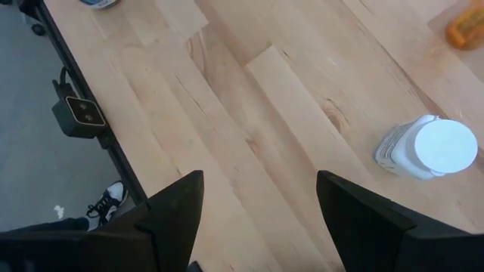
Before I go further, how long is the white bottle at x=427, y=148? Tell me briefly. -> About 8.2 cm, I think.
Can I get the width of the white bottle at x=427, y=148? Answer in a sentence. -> My estimate is 4.8 cm.
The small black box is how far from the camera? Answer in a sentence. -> It's 30.4 cm away.
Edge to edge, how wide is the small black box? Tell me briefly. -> Probably around 5.4 cm.
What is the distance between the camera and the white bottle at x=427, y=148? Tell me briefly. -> Looks like 17.7 cm.
